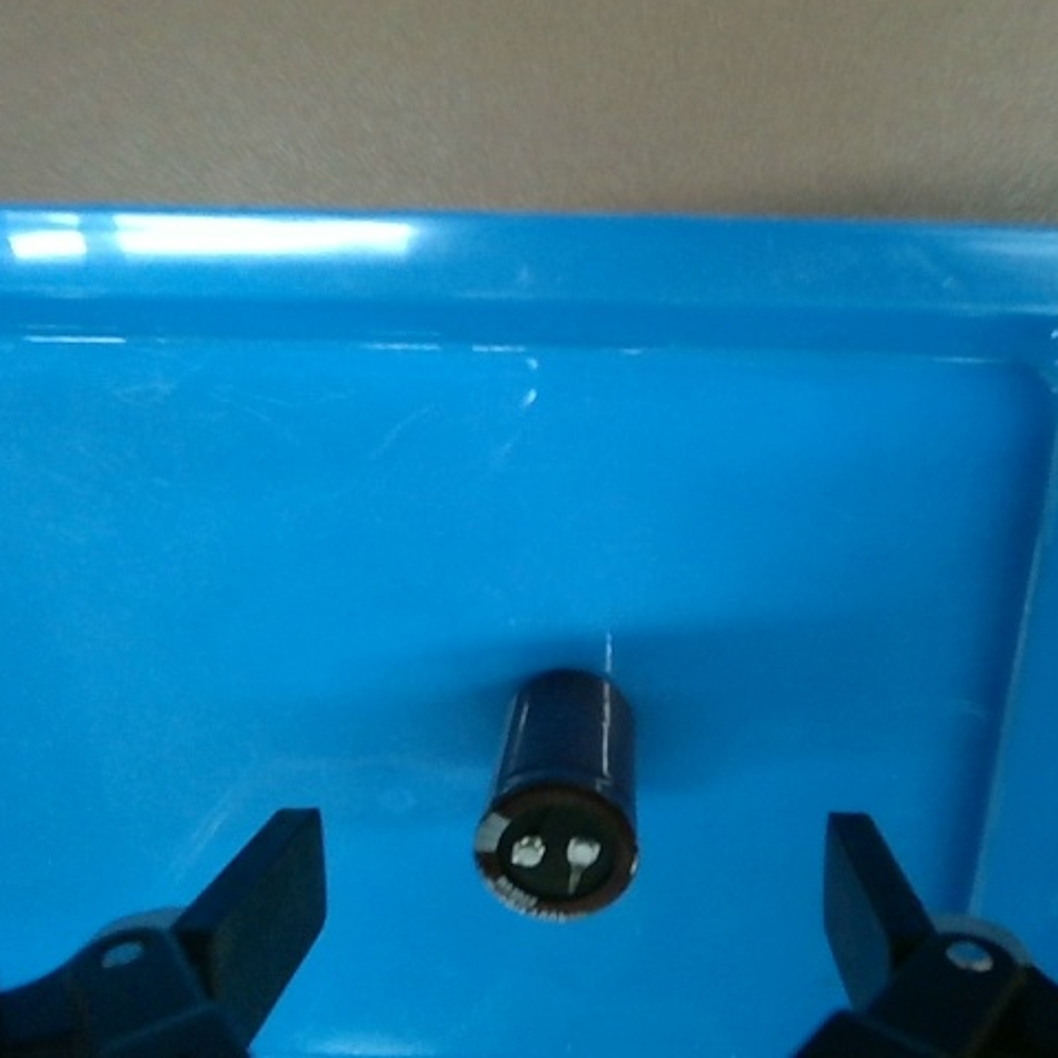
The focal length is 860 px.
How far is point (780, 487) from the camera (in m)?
0.181
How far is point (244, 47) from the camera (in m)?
0.156
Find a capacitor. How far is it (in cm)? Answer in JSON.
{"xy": [559, 794], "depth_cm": 14.8}
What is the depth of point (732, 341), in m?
0.169
